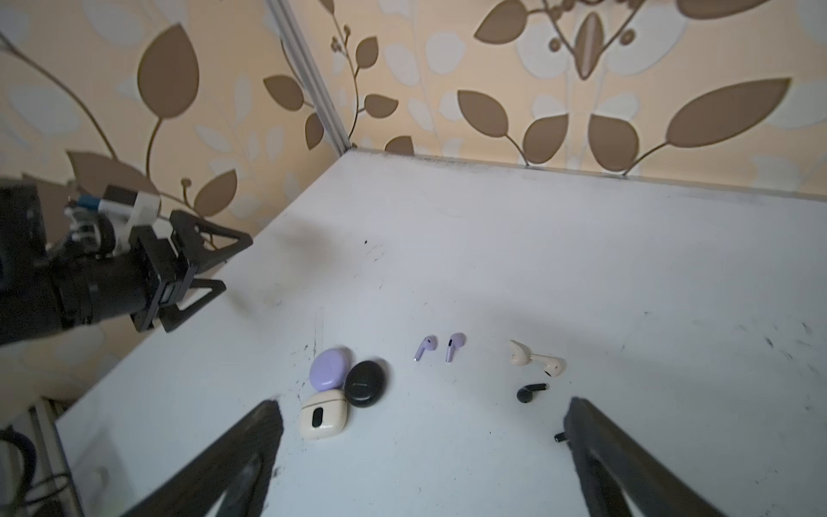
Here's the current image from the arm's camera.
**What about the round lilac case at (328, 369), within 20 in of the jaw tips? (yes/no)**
yes

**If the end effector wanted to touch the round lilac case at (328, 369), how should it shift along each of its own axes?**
left 4.5 in / down 7.7 in / forward 7.7 in

